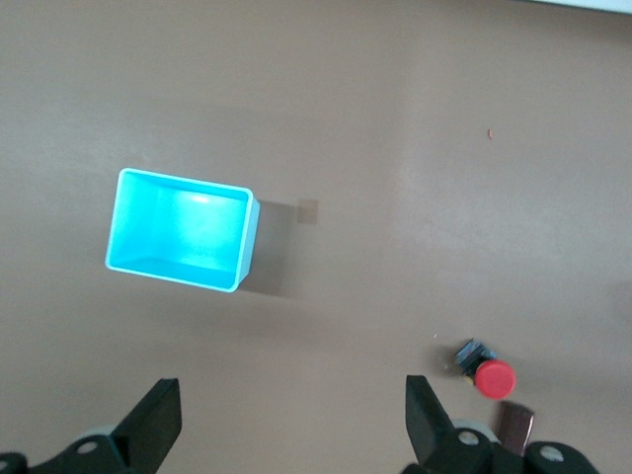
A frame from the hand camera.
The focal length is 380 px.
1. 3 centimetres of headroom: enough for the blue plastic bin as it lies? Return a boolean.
false
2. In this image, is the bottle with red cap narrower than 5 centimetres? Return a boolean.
true
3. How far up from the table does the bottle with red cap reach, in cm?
about 7.2 centimetres
